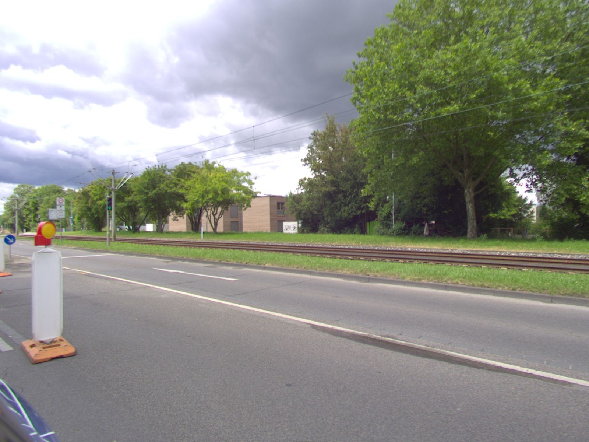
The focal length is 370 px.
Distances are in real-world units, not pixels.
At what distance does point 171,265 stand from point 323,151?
29013mm

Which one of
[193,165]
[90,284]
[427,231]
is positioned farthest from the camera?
[193,165]

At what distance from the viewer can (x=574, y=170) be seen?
1973 centimetres

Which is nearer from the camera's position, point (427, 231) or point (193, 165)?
point (427, 231)

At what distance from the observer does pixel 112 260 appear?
54.3 feet

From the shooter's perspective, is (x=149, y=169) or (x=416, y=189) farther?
(x=149, y=169)

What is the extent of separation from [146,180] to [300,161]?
708 inches

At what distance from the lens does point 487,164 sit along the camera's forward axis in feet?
76.5

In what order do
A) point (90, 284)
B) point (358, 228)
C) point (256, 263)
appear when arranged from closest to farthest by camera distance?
point (90, 284) → point (256, 263) → point (358, 228)

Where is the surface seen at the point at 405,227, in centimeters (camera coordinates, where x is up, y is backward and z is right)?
(-56, -3312, 1014)

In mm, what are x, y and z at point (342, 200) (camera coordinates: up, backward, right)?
(2046, -36993, 4867)

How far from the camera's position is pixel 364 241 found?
24266mm

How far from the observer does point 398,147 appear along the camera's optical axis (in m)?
21.7

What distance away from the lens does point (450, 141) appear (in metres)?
24.9

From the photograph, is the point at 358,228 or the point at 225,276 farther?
the point at 358,228

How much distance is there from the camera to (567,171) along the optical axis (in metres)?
19.4

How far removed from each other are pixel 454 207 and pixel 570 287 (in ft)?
81.3

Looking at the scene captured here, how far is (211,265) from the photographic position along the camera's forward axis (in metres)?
14.0

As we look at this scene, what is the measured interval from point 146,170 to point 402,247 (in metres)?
33.2

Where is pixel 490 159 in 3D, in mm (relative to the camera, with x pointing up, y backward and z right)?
(3940, -23635, 12882)

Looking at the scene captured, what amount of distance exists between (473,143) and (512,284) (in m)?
14.6

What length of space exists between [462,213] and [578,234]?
8011 mm

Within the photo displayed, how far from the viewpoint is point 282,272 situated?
449 inches
